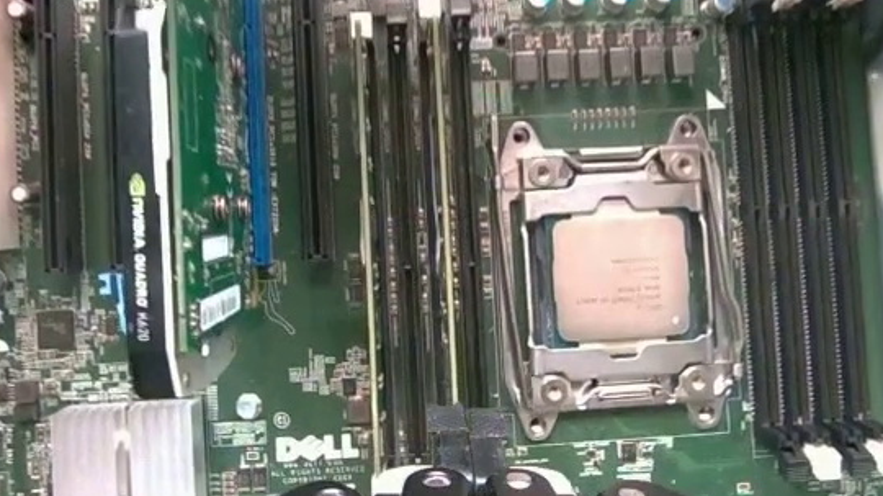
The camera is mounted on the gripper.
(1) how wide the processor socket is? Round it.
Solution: approximately 0.04 m
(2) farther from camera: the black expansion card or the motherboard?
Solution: the motherboard
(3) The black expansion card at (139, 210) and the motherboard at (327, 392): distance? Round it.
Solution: approximately 0.10 m
